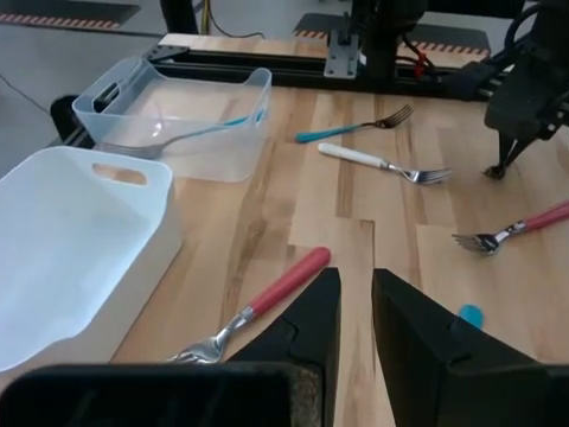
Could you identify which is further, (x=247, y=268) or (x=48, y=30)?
(x=48, y=30)

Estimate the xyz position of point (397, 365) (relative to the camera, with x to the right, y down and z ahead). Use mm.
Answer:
(24, 33, 80)

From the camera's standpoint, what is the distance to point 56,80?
8.075 feet

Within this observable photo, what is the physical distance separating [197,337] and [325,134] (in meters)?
0.310

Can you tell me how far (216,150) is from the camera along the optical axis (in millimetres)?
492

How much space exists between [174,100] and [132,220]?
0.866 ft

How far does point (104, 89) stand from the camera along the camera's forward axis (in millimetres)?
483

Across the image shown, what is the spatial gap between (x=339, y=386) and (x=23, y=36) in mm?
3504

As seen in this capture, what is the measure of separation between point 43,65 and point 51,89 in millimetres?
353

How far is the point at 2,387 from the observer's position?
248 mm

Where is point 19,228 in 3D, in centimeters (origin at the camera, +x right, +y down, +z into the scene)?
(-22.4, 1.3, 34.6)

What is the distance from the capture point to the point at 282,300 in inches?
13.40

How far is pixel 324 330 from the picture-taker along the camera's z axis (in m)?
0.068

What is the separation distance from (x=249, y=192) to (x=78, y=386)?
1.338 feet

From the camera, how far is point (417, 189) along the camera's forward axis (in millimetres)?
436

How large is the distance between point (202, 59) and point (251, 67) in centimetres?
8.5

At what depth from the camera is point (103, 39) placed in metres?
2.868

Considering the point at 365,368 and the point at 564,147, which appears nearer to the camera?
the point at 365,368

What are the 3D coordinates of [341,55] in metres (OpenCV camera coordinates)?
(0.097, -0.265, 0.636)

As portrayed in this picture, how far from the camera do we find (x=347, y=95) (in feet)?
1.937

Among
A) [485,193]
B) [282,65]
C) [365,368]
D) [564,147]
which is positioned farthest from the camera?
[282,65]

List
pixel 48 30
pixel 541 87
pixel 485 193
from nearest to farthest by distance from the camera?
pixel 541 87, pixel 485 193, pixel 48 30

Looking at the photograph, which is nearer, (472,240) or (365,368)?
(365,368)
